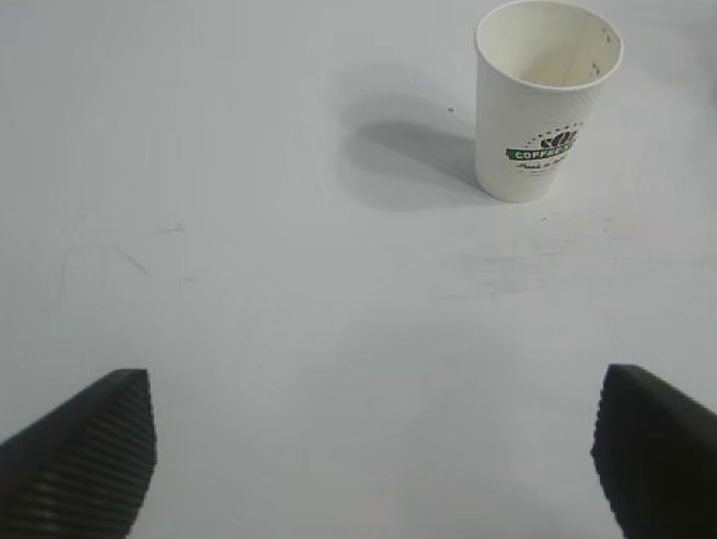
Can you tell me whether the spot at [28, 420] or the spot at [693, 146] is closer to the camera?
spot at [28, 420]
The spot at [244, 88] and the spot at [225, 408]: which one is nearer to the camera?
spot at [225, 408]
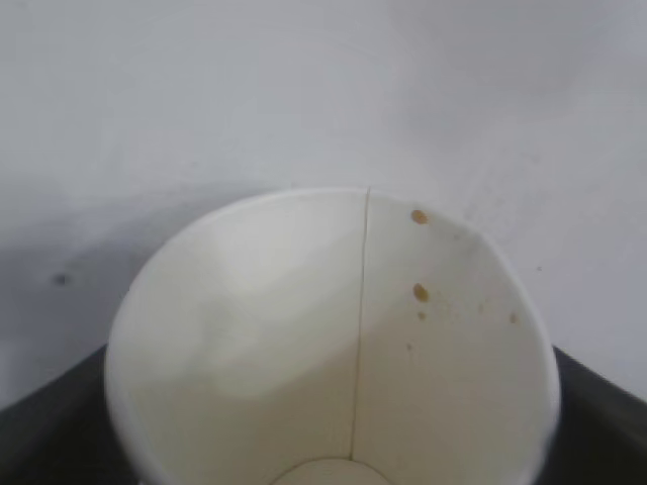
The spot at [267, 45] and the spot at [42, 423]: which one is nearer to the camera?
spot at [42, 423]
